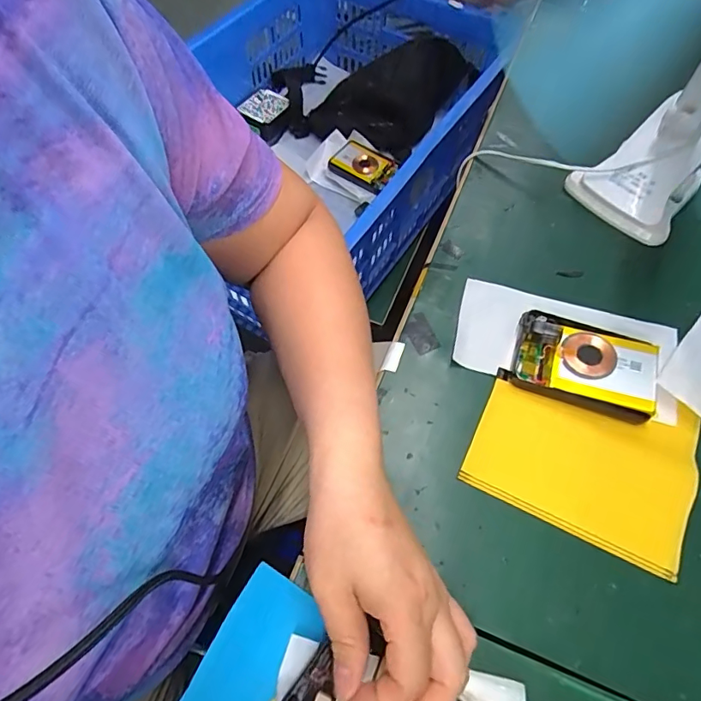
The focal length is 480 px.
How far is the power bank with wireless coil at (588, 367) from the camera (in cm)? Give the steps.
Opposite edges: (514, 345), (656, 389)
True size ~ 11.9 cm
Apparent size = sqrt((656 - 514)**2 + (389 - 345)**2) = 149 px
Depth = focal length * true size / apparent size = 480 * 11.9 / 149 = 38.3 cm
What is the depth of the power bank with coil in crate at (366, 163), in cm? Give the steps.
Opposite edges: (334, 153), (388, 181)
True size ~ 9.6 cm
Apparent size = sqrt((388 - 334)**2 + (181 - 153)**2) = 61 px
Depth = focal length * true size / apparent size = 480 * 9.6 / 61 = 75.5 cm
